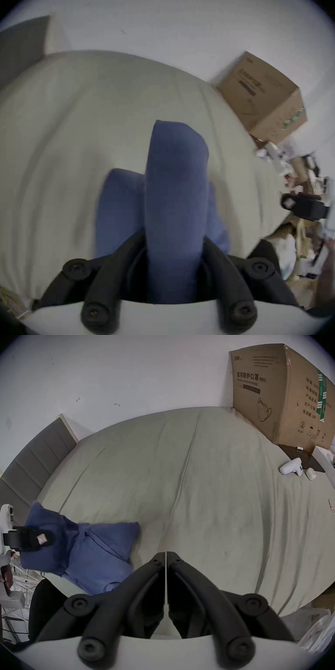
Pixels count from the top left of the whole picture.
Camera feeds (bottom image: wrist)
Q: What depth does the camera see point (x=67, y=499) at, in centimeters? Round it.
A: about 43 centimeters
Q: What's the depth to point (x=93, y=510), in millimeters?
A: about 355 millimeters
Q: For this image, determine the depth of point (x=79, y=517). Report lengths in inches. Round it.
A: about 14 inches
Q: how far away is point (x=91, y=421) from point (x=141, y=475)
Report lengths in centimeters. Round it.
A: about 103 centimeters
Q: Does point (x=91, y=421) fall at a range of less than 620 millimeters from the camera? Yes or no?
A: no
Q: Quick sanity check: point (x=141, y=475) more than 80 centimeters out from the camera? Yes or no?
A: no
